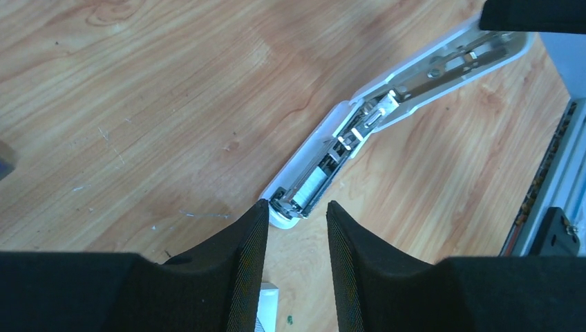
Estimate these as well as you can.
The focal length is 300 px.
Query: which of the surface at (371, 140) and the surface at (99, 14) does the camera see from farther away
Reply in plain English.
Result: I think the surface at (371, 140).
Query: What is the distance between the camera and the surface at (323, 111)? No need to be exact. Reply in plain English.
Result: About 22 cm from the camera.
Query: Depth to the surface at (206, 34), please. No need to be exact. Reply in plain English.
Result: Around 18 cm.
